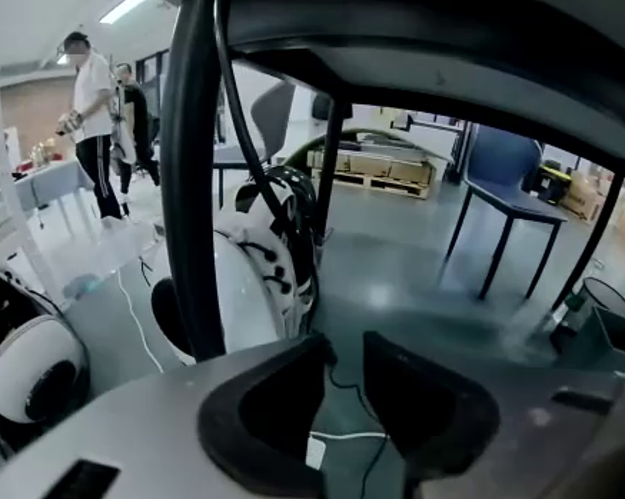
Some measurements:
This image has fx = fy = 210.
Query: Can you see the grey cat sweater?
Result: No
